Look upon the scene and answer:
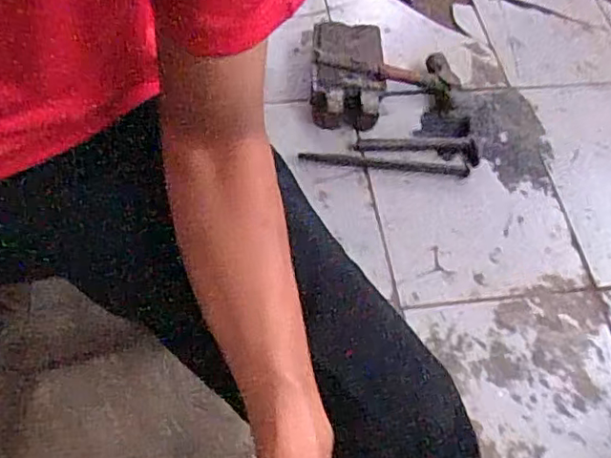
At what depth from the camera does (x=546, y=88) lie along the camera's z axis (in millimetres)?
1072

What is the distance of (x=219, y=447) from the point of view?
73.3 cm

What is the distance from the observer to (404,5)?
3.759 feet

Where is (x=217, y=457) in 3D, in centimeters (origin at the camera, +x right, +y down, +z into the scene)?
(-10.8, 28.0, 72.8)

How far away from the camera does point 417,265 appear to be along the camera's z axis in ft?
2.91

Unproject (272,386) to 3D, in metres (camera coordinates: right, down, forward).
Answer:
(-0.020, 0.097, 0.366)

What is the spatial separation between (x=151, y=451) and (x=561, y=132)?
0.82 metres

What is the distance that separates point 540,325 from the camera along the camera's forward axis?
2.777 ft

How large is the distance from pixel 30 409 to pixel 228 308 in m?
0.48

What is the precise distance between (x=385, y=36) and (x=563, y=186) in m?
0.41

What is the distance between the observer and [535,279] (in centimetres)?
87.9

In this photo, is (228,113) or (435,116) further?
(435,116)

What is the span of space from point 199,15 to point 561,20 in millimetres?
1019

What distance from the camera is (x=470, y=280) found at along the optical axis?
0.88 meters

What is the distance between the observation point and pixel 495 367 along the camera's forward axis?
0.81 metres

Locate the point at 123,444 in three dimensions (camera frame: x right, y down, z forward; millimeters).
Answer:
(-226, 267, 737)

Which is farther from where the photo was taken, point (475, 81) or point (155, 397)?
point (475, 81)

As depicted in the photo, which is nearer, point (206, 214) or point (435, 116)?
point (206, 214)

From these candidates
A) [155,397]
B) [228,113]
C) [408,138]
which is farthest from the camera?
[408,138]

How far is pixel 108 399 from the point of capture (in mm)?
757

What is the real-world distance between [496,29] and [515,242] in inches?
18.35

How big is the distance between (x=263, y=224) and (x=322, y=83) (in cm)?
60.6

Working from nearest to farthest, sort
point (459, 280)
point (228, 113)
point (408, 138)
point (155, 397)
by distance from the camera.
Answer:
1. point (228, 113)
2. point (155, 397)
3. point (459, 280)
4. point (408, 138)
